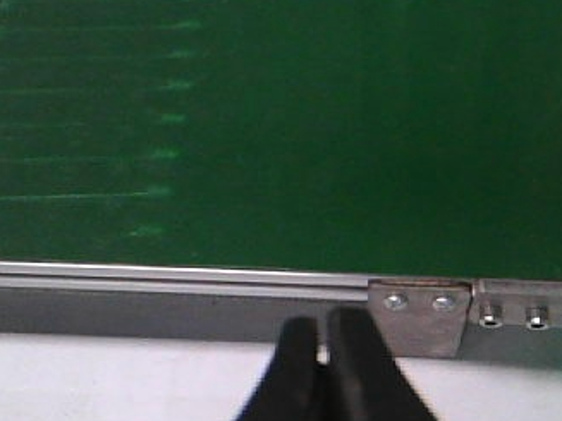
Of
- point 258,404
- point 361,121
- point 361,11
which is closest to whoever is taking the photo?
point 258,404

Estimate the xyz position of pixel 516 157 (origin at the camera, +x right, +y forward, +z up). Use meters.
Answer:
(0.082, 0.291, 0.018)

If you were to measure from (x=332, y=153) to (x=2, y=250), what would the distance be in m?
0.12

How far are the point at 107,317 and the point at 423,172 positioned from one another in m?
0.13

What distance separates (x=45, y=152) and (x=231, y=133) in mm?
66

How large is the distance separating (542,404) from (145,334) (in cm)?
15.6

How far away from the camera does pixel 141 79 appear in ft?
1.04

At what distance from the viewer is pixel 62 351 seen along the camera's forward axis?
34.6cm

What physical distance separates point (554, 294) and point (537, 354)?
7.1 centimetres

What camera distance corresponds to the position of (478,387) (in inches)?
12.86

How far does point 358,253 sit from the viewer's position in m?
0.28

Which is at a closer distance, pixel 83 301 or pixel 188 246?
pixel 188 246

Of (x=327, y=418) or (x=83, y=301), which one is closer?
(x=327, y=418)

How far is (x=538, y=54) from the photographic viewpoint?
1.019 ft

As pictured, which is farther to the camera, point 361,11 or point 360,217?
point 361,11

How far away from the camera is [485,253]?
276 mm

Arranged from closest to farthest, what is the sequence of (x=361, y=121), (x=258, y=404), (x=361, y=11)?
(x=258, y=404) → (x=361, y=121) → (x=361, y=11)

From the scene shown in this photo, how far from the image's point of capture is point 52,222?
0.959 ft

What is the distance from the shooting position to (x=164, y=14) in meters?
0.33

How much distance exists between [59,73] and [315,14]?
0.10 meters

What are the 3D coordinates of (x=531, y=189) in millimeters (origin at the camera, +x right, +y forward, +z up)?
(85, 285, 7)

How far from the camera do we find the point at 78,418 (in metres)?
0.33

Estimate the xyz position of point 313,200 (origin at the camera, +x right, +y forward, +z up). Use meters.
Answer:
(0.011, 0.289, 0.004)
